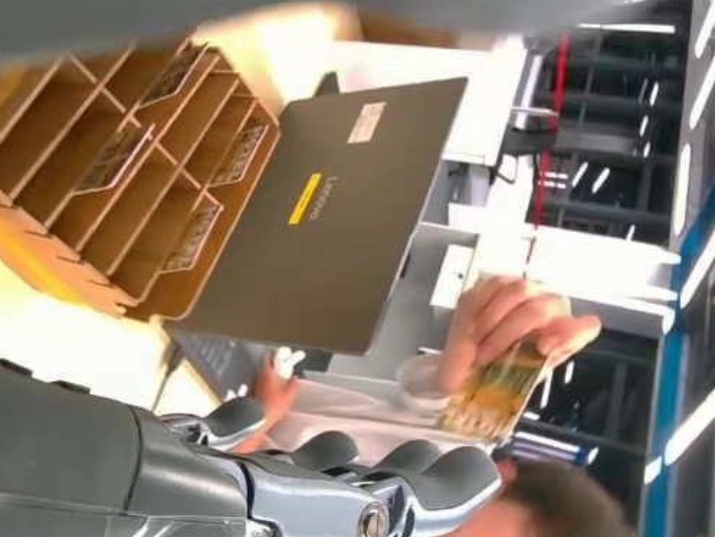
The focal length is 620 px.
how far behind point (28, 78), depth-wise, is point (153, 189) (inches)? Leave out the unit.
2.5
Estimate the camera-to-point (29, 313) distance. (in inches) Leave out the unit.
19.2
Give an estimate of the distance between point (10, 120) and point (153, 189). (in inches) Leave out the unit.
4.2
